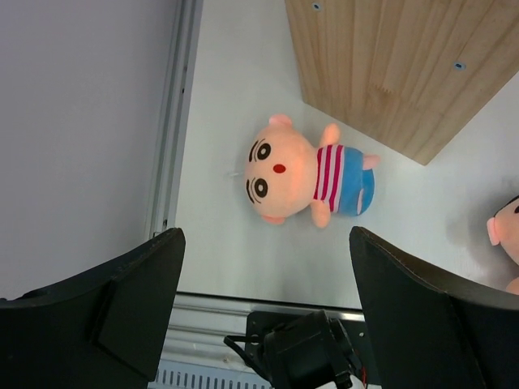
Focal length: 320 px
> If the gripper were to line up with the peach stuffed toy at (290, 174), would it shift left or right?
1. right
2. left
1
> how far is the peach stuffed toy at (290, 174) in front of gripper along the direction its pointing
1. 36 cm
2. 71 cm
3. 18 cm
3
